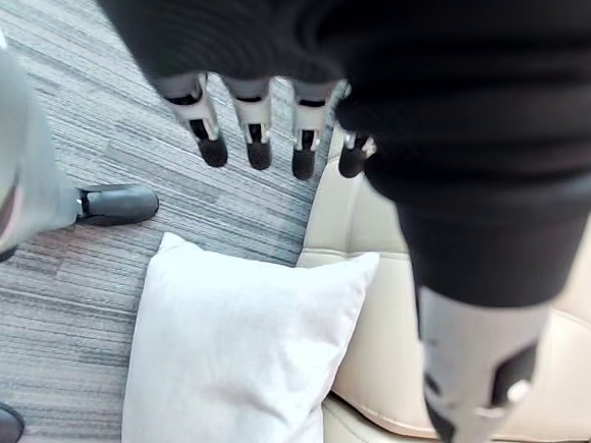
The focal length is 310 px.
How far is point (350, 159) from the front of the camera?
0.161 m

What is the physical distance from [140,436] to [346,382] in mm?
287

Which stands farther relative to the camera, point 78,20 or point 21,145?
point 78,20

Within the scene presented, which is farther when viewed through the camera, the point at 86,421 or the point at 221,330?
the point at 86,421

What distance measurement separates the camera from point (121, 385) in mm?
512

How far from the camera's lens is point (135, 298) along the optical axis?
52.9 centimetres

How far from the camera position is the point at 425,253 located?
0.061m

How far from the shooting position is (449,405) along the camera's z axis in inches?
3.06

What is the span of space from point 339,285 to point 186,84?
260mm

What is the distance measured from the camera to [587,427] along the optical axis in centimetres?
43.4

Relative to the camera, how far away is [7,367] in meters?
0.453

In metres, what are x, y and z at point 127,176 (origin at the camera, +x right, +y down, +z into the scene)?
(-0.288, -0.077, 0.537)

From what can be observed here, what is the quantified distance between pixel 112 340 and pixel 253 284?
0.312 metres

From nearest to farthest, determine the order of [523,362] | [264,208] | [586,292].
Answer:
[523,362]
[586,292]
[264,208]

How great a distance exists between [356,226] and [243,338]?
0.247 metres

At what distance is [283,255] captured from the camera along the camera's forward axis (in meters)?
0.659

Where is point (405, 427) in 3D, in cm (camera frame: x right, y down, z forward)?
(11.6, 21.8, 32.0)

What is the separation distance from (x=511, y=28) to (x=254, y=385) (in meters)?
0.333

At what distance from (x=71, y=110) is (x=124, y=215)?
18.7cm

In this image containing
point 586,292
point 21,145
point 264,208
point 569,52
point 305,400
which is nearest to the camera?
point 569,52

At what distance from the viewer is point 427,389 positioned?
0.272 ft

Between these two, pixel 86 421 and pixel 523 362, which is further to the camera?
pixel 86 421

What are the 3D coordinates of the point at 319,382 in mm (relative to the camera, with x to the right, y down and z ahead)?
(23, 157, 296)
